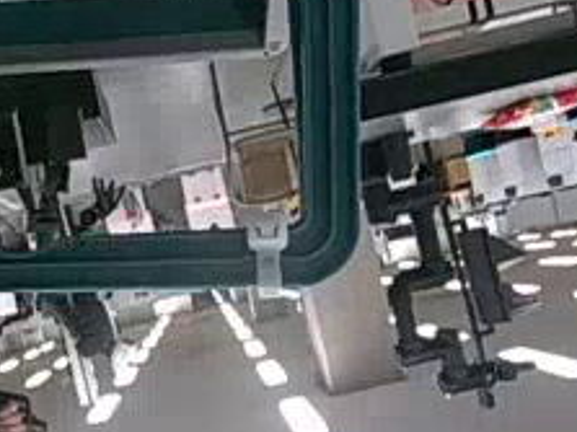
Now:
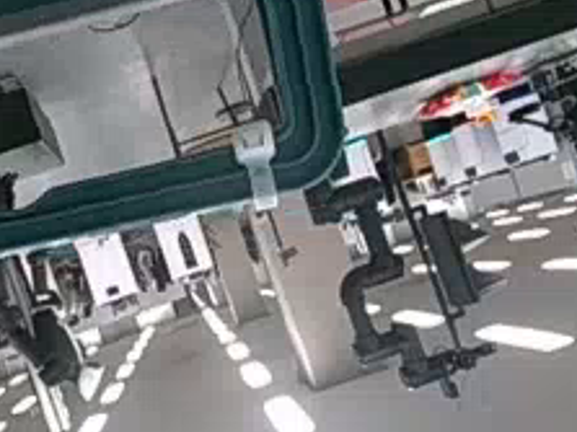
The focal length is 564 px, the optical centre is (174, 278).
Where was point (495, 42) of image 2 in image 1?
[571, 60]
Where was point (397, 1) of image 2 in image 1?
[483, 8]
